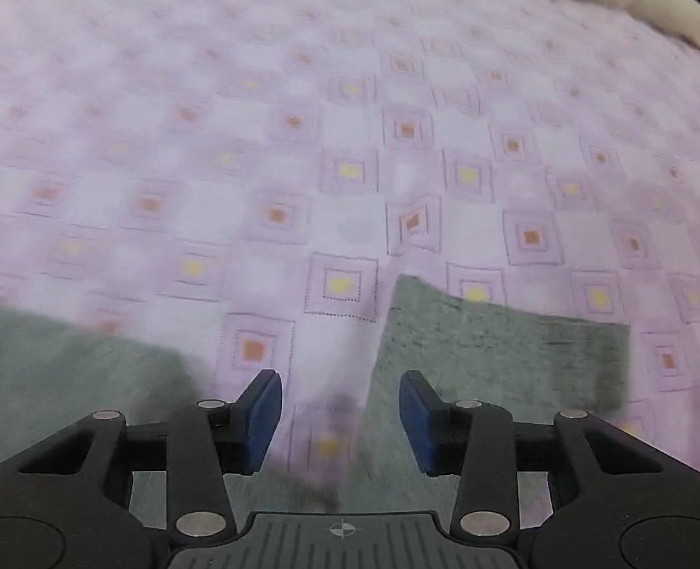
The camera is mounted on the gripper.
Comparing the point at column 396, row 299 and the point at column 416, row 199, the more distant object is the point at column 416, row 199.
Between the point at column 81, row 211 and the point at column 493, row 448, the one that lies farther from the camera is the point at column 81, row 211.
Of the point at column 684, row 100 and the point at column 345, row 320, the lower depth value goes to the point at column 345, row 320.
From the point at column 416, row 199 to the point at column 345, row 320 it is 10 centimeters.
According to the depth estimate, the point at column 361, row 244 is 28 centimeters from the camera.
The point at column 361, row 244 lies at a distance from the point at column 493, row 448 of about 21 centimeters.
